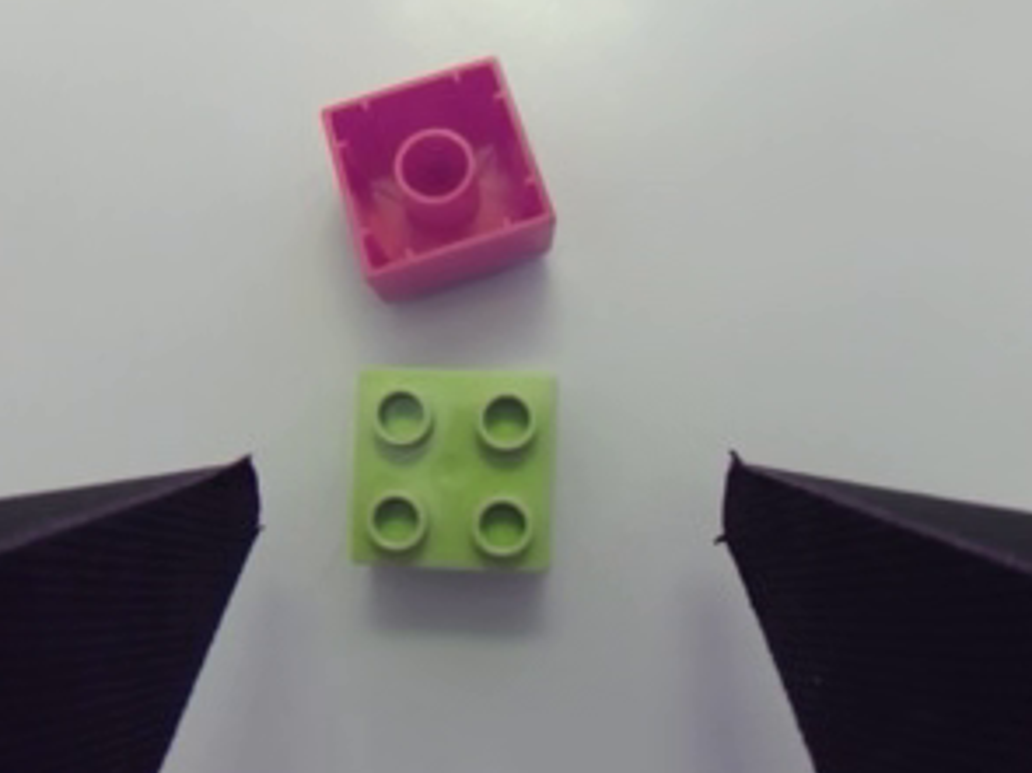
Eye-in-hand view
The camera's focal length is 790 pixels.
**Question:** Depth estimate for the red brick @ (439, 176), please. Measure in m. No need to be exact.
**Answer:** 0.14

**Question:** Determine the physical width of the lime green duplo brick @ (456, 466). Measure in m. No need to be exact.
**Answer:** 0.03

**Question:** Please give distance of the red brick @ (439, 176) from the lime green duplo brick @ (456, 466). Measure in m. No need to be exact.
**Answer:** 0.05

